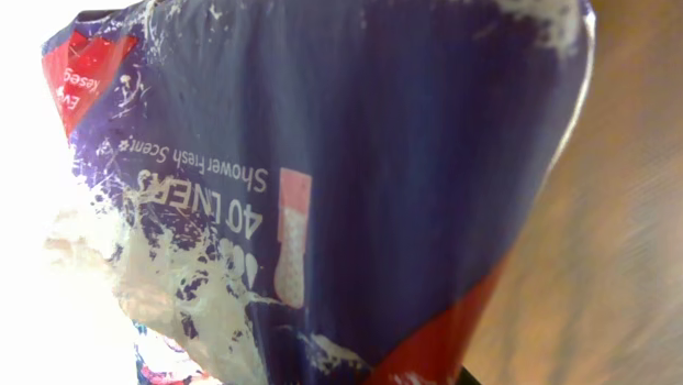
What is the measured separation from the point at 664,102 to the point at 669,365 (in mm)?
106

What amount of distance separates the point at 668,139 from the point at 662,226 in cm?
3.2

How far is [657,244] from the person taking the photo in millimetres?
130

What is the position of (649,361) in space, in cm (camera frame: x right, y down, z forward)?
(12.7, 6.9, 14.8)

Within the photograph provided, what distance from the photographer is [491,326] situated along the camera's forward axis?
0.191 meters

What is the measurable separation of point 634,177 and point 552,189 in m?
0.026

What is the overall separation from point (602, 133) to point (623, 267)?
5.5cm

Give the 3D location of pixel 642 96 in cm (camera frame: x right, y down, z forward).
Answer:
(9.9, -3.2, 11.7)

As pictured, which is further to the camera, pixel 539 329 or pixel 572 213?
pixel 539 329

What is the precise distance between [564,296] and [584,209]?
0.144 feet

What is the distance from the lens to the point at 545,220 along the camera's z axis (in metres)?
0.152

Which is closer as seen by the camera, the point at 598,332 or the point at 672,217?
the point at 672,217

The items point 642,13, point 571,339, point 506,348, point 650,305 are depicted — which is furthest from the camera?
point 506,348

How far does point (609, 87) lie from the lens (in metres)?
0.121

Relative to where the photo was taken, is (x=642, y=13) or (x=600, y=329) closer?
(x=642, y=13)

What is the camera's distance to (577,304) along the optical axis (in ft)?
0.515

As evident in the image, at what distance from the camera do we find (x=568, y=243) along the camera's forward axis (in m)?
0.150

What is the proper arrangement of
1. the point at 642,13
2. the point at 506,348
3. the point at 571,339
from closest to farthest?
1. the point at 642,13
2. the point at 571,339
3. the point at 506,348

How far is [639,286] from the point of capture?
0.456ft

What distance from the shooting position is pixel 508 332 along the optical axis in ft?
0.609

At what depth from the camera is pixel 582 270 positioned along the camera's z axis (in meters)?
0.150

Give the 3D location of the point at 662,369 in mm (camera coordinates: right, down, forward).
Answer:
(130, 71, 146)
